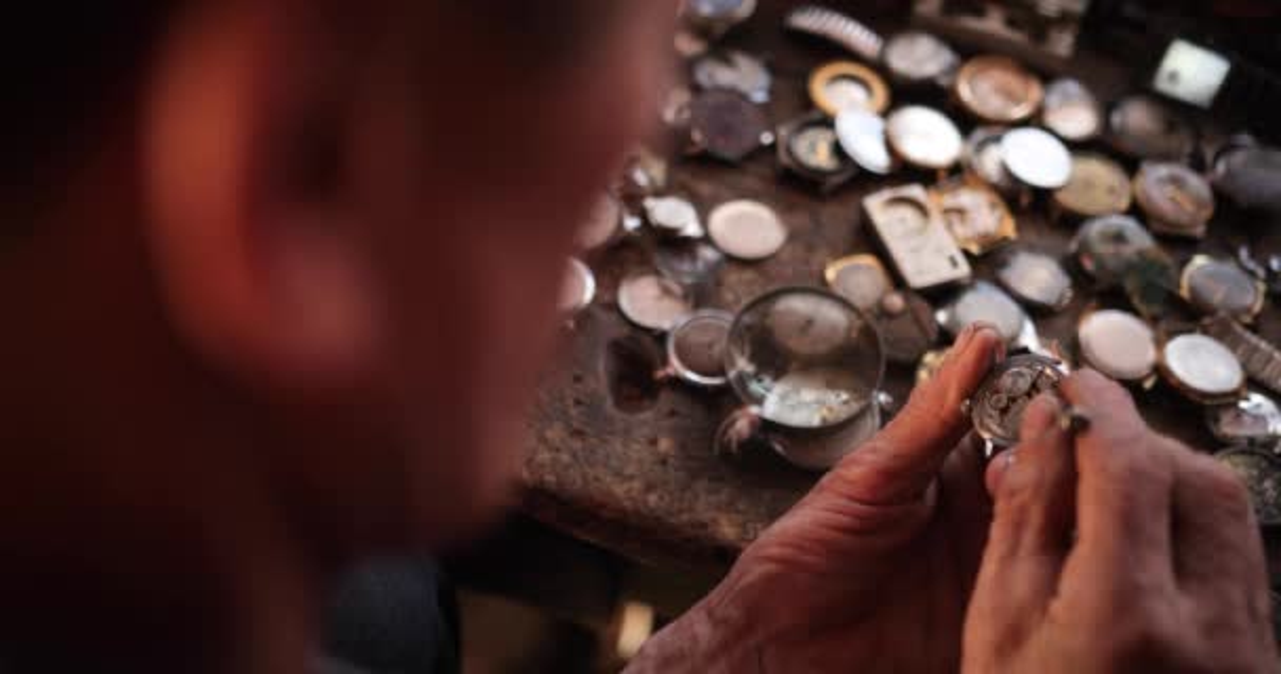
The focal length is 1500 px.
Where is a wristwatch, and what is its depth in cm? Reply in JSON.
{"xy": [1012, 397], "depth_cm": 48.0}
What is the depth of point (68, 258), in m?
0.301
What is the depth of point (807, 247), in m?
0.647
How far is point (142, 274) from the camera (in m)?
0.301
